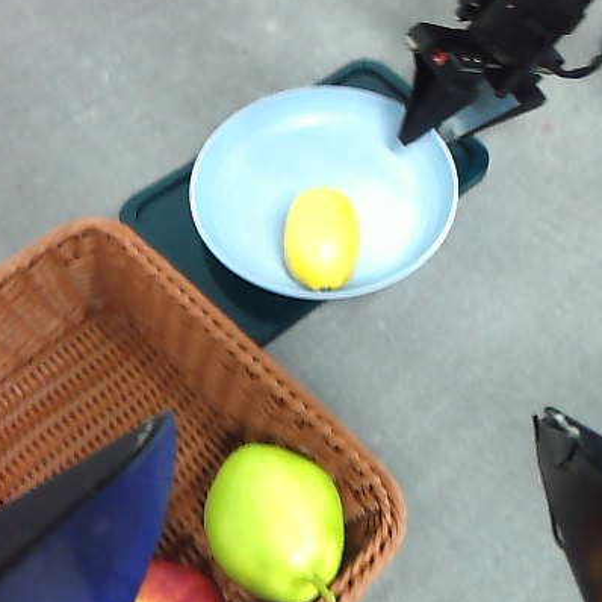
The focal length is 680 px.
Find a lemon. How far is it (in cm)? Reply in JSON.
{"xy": [321, 236], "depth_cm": 46.9}
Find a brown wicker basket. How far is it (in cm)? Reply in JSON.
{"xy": [15, 368], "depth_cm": 46.3}
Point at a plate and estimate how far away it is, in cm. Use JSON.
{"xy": [257, 174], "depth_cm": 55.6}
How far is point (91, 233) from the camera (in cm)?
45.7
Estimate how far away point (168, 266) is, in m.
0.442
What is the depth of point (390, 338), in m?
0.491
